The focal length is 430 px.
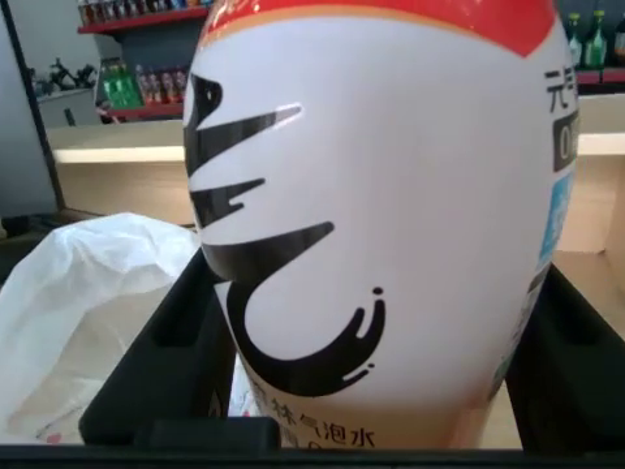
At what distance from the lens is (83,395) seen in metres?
0.416

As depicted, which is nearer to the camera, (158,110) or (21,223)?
(21,223)

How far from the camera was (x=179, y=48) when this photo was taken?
6.236 feet

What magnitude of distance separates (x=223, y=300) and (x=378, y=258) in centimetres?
3.4

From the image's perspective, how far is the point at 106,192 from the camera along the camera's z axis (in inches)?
28.34

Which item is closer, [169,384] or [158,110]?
[169,384]

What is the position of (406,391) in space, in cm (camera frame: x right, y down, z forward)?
(1.7, 2.8, 7.5)

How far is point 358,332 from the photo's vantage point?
0.230 feet

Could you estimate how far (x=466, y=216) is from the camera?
6.2 cm

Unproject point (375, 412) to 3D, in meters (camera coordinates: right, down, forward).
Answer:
(0.011, 0.032, 0.078)

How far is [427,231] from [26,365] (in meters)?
0.464

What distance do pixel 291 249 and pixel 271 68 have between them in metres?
0.027

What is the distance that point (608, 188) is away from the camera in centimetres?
43.9

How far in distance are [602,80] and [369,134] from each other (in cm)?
170.3

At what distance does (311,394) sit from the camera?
0.079 meters

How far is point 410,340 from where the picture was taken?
7.0cm

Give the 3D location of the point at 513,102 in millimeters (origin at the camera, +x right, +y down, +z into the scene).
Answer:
(28, -19, 59)

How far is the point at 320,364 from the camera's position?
7.4 cm

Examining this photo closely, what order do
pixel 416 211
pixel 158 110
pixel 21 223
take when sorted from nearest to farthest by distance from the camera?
pixel 416 211 → pixel 21 223 → pixel 158 110

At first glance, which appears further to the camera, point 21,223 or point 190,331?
point 21,223

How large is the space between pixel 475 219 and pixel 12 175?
0.683 m

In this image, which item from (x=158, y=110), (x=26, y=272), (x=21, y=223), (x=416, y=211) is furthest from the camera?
(x=158, y=110)

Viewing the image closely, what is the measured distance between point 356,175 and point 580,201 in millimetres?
503
